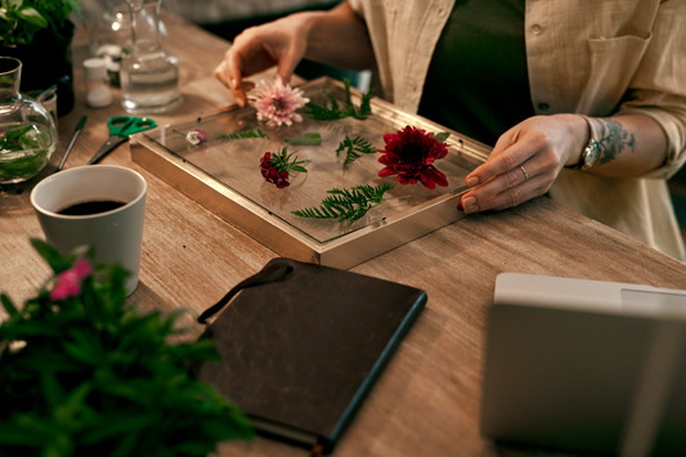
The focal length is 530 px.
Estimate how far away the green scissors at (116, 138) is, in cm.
95.2
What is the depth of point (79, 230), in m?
0.552
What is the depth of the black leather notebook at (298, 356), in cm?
51.7
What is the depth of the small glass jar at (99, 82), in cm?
106.2
